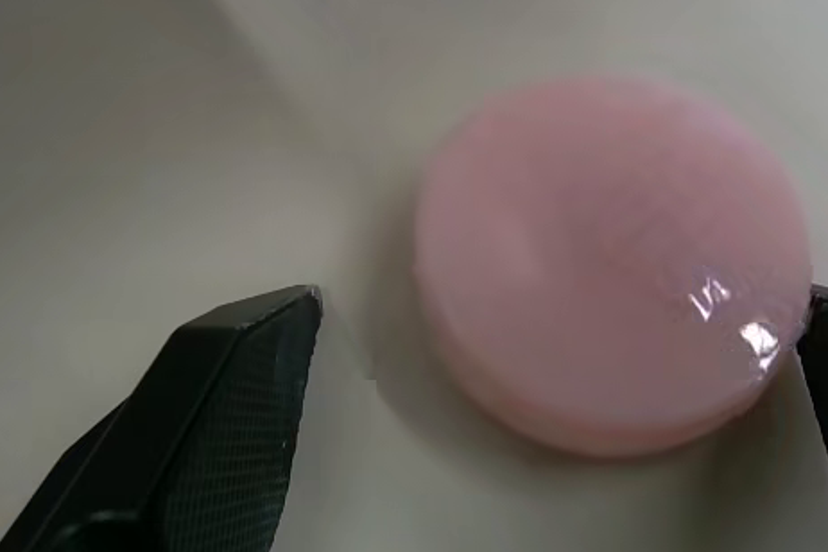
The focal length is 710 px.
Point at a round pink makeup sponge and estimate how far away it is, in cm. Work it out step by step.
Pixel: (612, 250)
Endpoints: (424, 311), (802, 217)
Span in the image = √((802 − 424)² + (311 − 217)²) = 390 px
True span ≈ 5.2 cm
Depth = focal length × true span ÷ span in the image = 710 × 5.2 ÷ 390 = 9.5 cm
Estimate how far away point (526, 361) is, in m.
0.086
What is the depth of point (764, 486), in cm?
8.7
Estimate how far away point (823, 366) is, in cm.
9.1
